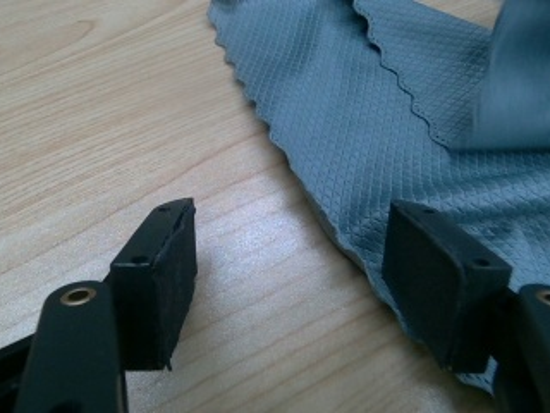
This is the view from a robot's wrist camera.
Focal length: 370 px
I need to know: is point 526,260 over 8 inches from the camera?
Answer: no
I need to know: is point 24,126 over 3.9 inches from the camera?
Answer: yes
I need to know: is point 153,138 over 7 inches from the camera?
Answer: no
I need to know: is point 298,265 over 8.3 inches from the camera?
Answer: no
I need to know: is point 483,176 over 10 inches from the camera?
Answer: no
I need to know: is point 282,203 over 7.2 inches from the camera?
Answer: no
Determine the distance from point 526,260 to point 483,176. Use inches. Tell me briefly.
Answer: approx 1.1 inches
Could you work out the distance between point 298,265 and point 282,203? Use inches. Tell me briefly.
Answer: The distance is about 0.8 inches.
